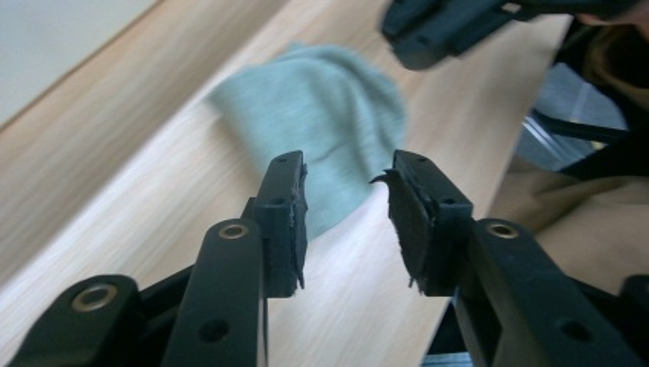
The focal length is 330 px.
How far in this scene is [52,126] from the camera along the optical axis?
0.451 ft

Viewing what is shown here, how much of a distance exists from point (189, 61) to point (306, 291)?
0.127 m

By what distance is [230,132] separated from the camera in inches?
6.43

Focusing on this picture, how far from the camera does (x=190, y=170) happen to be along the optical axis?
6.02 inches

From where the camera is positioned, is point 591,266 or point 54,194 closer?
point 54,194

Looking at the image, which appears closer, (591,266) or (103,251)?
(103,251)

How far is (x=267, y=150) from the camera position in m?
0.148

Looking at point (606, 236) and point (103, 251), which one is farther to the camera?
point (606, 236)

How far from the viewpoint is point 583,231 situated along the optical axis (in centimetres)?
24.1

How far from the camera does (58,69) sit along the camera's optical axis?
135mm

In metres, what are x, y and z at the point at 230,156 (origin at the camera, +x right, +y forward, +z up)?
(-0.045, 0.161, 0.013)

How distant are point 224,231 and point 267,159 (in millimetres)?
78

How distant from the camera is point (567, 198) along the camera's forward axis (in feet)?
0.901

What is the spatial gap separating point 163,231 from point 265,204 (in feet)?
0.285

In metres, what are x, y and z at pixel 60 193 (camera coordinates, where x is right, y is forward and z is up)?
(-0.107, 0.133, -0.004)

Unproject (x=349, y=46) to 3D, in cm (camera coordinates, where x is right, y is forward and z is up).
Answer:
(1.6, 20.0, 8.2)

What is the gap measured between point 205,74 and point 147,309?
0.426ft

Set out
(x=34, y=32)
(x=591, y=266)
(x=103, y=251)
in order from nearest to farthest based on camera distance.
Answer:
(x=34, y=32) → (x=103, y=251) → (x=591, y=266)

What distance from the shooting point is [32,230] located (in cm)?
12.8

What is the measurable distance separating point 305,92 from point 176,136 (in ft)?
0.209

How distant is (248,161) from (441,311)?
0.434ft

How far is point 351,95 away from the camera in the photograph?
16.4 centimetres

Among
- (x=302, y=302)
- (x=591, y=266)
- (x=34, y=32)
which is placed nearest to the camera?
(x=34, y=32)
